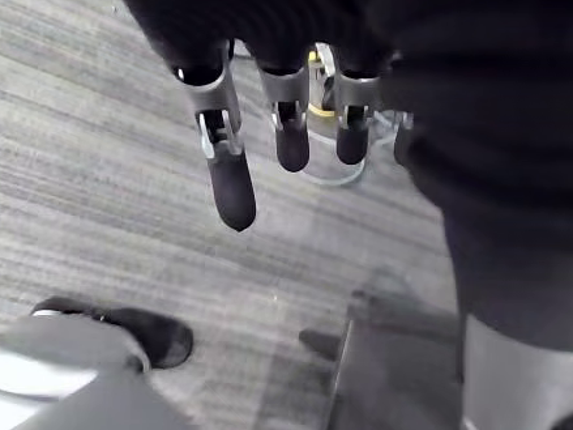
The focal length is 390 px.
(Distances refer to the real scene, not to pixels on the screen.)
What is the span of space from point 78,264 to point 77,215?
0.065 meters

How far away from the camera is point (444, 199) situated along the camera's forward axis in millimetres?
71

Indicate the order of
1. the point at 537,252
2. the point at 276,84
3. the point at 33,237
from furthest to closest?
1. the point at 33,237
2. the point at 276,84
3. the point at 537,252

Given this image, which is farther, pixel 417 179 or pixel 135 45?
pixel 135 45

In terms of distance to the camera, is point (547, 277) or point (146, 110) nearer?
point (547, 277)

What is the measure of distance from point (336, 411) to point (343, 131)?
27.6 cm

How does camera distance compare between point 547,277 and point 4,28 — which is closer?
point 547,277

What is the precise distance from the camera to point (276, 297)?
23.88 inches

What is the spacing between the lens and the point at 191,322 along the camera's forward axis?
22.87 inches

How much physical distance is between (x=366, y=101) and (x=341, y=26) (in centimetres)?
7.0

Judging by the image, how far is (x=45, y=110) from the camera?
56.2 centimetres

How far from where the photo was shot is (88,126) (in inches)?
22.46

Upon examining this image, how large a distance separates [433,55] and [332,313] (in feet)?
1.956

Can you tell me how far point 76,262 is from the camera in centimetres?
55.7

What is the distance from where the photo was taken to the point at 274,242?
0.612m

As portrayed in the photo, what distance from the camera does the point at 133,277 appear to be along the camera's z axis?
56.9cm

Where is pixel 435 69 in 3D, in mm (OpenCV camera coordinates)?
(23, -22, 58)

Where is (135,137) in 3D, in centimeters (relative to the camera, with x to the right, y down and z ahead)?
(-20.7, -10.7, 58.2)

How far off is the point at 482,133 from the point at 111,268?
0.576m

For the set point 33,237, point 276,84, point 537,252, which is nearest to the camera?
point 537,252

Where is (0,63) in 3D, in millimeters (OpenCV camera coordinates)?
(-362, -194, 555)

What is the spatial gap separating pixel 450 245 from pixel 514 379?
37 millimetres

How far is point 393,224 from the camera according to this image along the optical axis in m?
0.657
